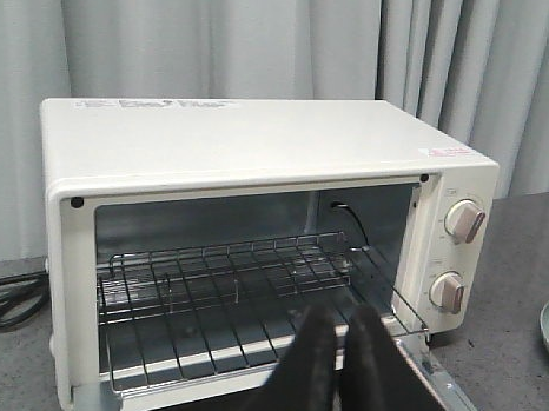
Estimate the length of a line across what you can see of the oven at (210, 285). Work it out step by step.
True size ≈ 35.4 cm
Edges: (51, 295), (474, 271)
Size in the image = √((474 − 51)² + (295 − 271)²) = 424 px
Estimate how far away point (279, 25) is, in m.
0.66
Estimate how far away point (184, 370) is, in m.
0.45
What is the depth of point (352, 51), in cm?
74.6
